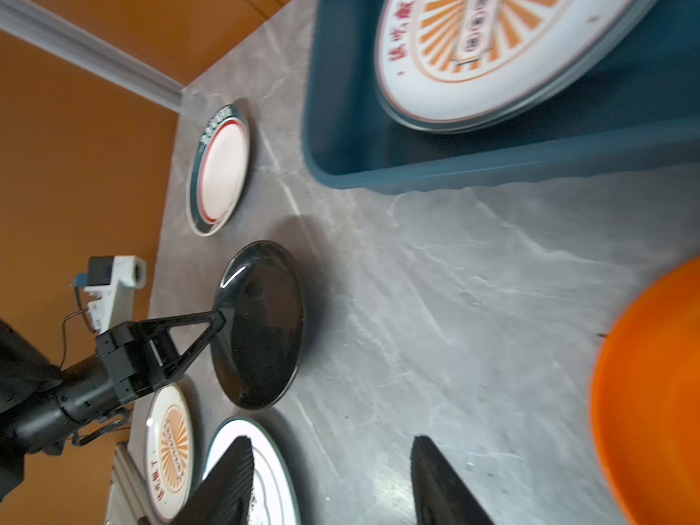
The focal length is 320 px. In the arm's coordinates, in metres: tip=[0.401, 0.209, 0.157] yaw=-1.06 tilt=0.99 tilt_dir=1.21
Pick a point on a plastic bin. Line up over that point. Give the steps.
Plastic bin: pixel (329, 122)
Going straight down, the gripper lands at: (488, 399)
Gap right in the image ≈ -0.072 m
Gap up in the image ≈ 0.186 m
Image right, in the arm's axes = (cos(yaw), sin(yaw)) = (cos(-1.06), sin(-1.06)) = (0.489, -0.872)
Image up, in the arm's axes = (-sin(yaw), cos(yaw)) = (0.872, 0.489)
Move = gap right * image right + gap up * image up = -0.072 * (0.489, -0.872) + 0.186 * (0.872, 0.489) = (0.127, 0.154) m
New position = tip + move = (0.401, 0.209) + (0.127, 0.154) = (0.528, 0.363) m
Length of the move = sqrt(0.127^2 + 0.154^2) = 0.200 m
Lined up before moving (within 0.02 m)? 0.200 >= 0.02, so no
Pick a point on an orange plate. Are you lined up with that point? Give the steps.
Orange plate: pixel (693, 389)
Going straight down, the gripper lands at: (488, 399)
Gap right in the image ≈ 0.086 m
Gap up in the image ≈ 0.012 m
Image right, in the arm's axes = (cos(yaw), sin(yaw)) = (cos(-1.06), sin(-1.06)) = (0.489, -0.872)
Image up, in the arm's axes = (-sin(yaw), cos(yaw)) = (0.872, 0.489)
Move = gap right * image right + gap up * image up = 0.086 * (0.489, -0.872) + 0.012 * (0.872, 0.489) = (0.053, -0.069) m
New position = tip + move = (0.401, 0.209) + (0.053, -0.069) = (0.454, 0.140) m
Length of the move = sqrt(0.053^2 + (-0.069)^2) = 0.087 m
Lined up (within 0.02 m)? 0.087 >= 0.02, so no
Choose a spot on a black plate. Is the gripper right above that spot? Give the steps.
Black plate: pixel (261, 326)
Going straight down, the gripper lands at: (488, 399)
Gap right in the image ≈ -0.212 m
Gap up in the image ≈ 0.052 m
Image right, in the arm's axes = (cos(yaw), sin(yaw)) = (cos(-1.06), sin(-1.06)) = (0.489, -0.872)
Image up, in the arm's axes = (-sin(yaw), cos(yaw)) = (0.872, 0.489)
Move = gap right * image right + gap up * image up = -0.212 * (0.489, -0.872) + 0.052 * (0.872, 0.489) = (-0.058, 0.210) m
New position = tip + move = (0.401, 0.209) + (-0.058, 0.210) = (0.343, 0.419) m
Length of the move = sqrt((-0.058)^2 + 0.210^2) = 0.218 m
Lined up (within 0.02 m)? 0.218 >= 0.02, so no
